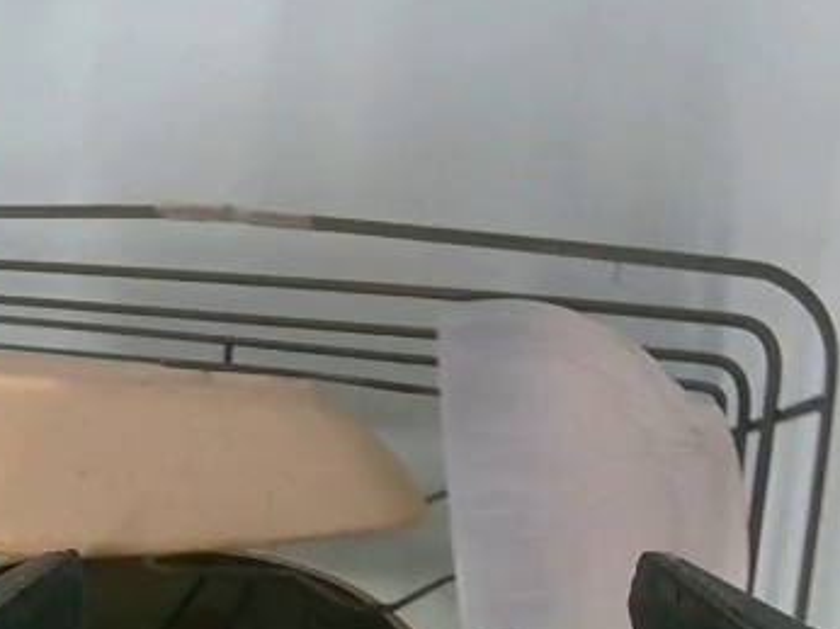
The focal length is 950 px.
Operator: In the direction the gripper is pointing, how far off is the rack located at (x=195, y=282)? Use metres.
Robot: 0.207 m
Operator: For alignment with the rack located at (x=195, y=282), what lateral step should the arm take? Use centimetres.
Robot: 6.5 cm to the left
